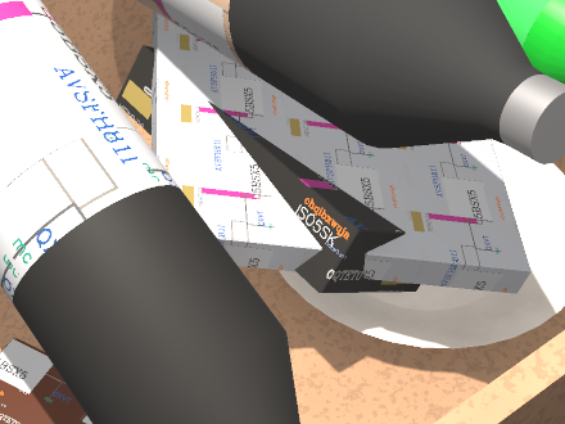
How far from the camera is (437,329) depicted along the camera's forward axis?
1.909 feet

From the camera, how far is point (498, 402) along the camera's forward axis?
0.368 meters

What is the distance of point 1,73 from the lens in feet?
1.436

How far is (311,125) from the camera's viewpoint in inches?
22.73

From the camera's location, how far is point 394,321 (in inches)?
23.11

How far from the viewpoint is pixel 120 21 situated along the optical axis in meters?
0.676

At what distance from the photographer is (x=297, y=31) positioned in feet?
1.452

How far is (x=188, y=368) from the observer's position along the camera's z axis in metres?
0.402
